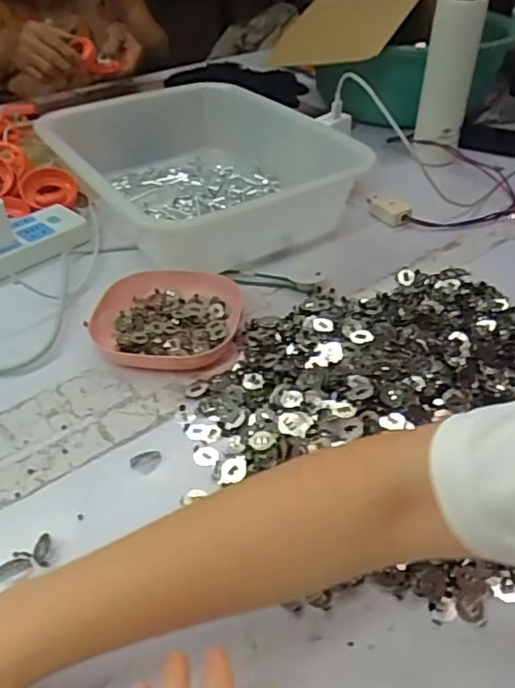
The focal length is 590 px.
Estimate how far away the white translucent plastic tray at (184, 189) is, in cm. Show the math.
Endpoints: (35, 121), (374, 164)
True size ≈ 41.6 cm
Size in pixels = √((374 − 35)² + (164 − 121)²) = 342 px
Distance = focal length × true size / size in pixels = 590 × 41.6 / 342 = 71.8 cm
